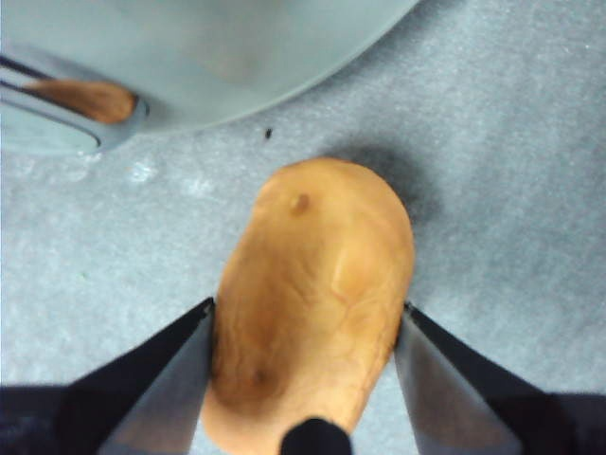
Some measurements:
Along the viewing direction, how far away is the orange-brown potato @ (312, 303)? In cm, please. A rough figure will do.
10 centimeters
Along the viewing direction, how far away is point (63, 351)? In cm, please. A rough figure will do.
18 centimeters
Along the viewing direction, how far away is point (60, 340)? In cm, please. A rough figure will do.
18 centimeters
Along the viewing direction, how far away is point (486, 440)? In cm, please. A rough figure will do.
8 centimeters
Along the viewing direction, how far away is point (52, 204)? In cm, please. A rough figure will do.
18 centimeters
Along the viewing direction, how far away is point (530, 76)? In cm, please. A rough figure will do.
15 centimeters
